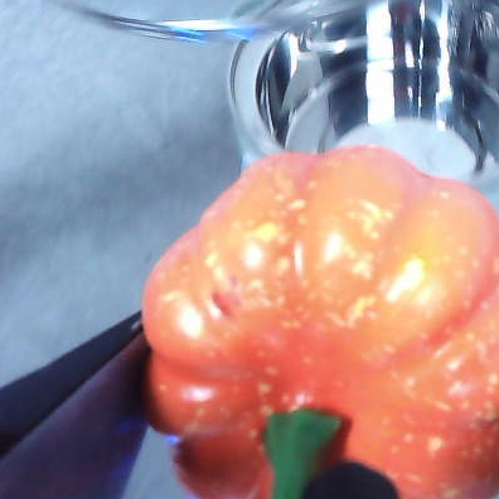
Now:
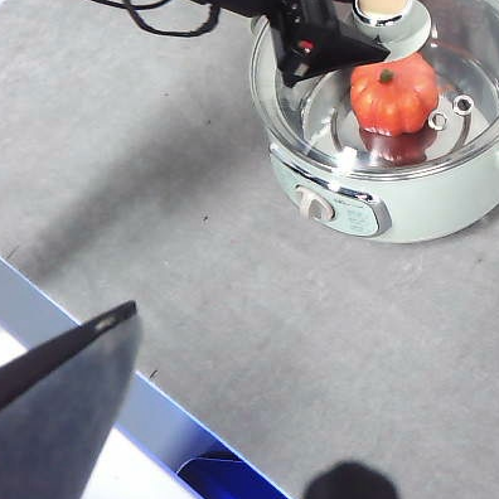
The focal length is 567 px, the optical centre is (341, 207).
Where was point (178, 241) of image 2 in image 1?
[110, 283]
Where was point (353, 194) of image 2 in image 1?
hidden
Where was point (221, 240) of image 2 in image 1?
hidden
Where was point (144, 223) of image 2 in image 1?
[70, 259]
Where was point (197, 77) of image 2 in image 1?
[158, 95]
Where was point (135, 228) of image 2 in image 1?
[57, 264]
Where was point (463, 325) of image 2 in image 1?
hidden
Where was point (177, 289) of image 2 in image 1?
hidden
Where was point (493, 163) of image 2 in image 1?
out of view
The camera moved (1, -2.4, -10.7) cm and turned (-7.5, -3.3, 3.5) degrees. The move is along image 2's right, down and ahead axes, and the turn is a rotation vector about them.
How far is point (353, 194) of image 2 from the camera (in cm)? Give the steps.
Same point in image 1: hidden, so can't triangulate
Estimated depth ≈ 44.3 cm
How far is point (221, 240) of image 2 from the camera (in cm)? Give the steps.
Same point in image 1: hidden, so can't triangulate
Estimated depth ≈ 57.0 cm
